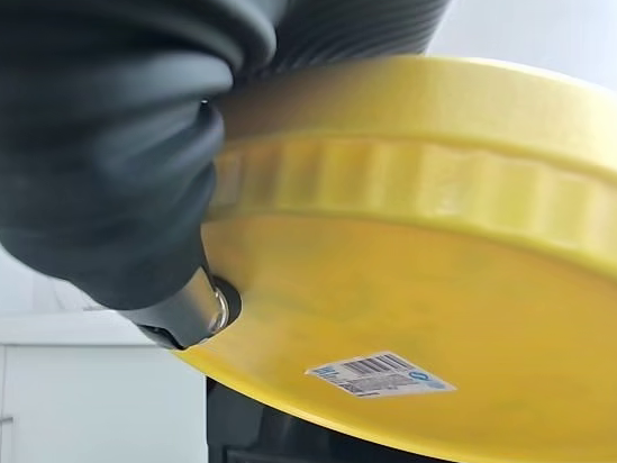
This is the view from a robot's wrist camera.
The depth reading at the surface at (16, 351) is 0.505 m.
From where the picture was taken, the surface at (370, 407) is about 0.203 m away.
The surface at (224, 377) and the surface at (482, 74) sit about 0.195 m from each other.
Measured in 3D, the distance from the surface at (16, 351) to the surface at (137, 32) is 0.650 m.
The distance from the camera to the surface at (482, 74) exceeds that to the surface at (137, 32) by 0.024 m.
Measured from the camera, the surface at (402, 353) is 0.142 m away.
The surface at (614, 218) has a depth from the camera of 0.065 m.
